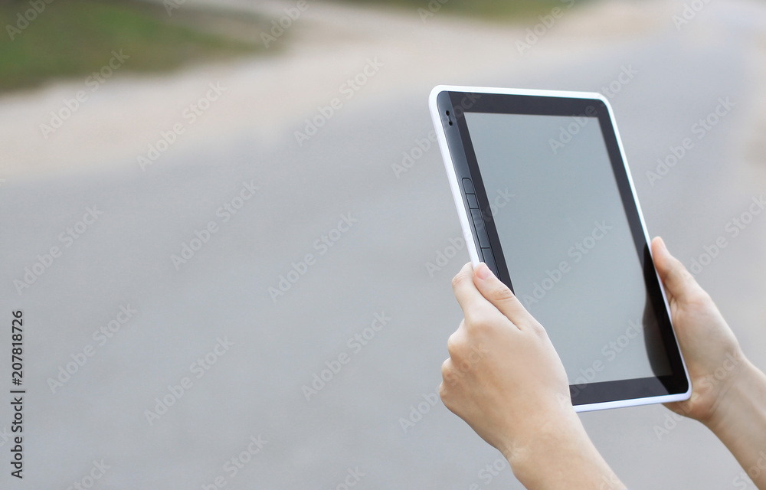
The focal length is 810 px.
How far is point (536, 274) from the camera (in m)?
0.589
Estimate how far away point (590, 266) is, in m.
0.620
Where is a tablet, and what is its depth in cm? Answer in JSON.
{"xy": [564, 235], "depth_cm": 61.3}
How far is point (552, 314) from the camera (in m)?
0.588
